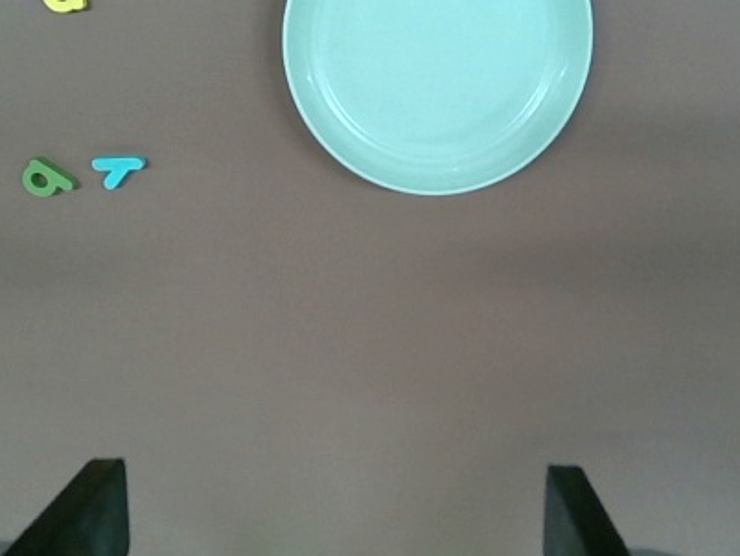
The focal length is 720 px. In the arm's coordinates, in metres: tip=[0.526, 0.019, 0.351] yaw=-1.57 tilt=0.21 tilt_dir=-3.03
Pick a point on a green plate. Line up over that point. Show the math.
Green plate: pixel (440, 35)
Spot straight below the gripper: (356, 151)
Error right in the picture ≈ 0.058 m
Error up in the picture ≈ 0.075 m
Picture right, in the arm's axes = (cos(yaw), sin(yaw)) = (cos(-1.57), sin(-1.57)) = (0.001, -1.000)
Picture up, in the arm's axes = (-sin(yaw), cos(yaw)) = (1.000, 0.001)
Move = error right * picture right + error up * picture up = 0.058 * (0.001, -1.000) + 0.075 * (1.000, 0.001) = (0.075, -0.058) m
Target = tip + move = (0.526, 0.019) + (0.075, -0.058) = (0.601, -0.039) m
Length of the move = sqrt(0.075^2 + (-0.058)^2) = 0.095 m
Lined up to begin with (within 0.02 m)? 0.095 >= 0.02, so no
